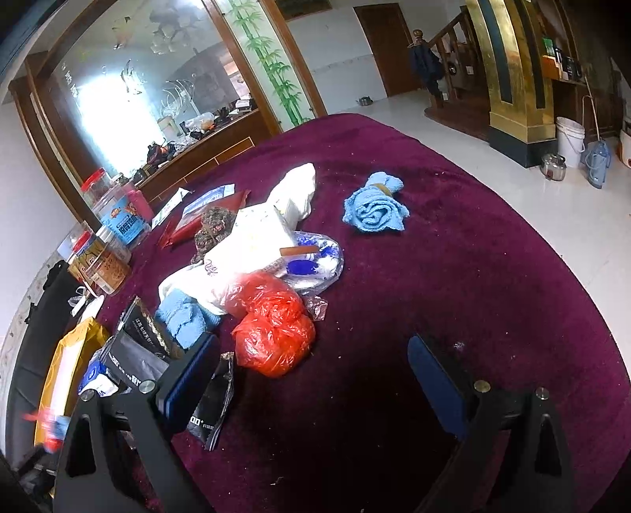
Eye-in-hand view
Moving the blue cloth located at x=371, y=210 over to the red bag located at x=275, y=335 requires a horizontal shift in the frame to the left.
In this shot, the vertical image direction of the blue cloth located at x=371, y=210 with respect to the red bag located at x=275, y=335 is up.
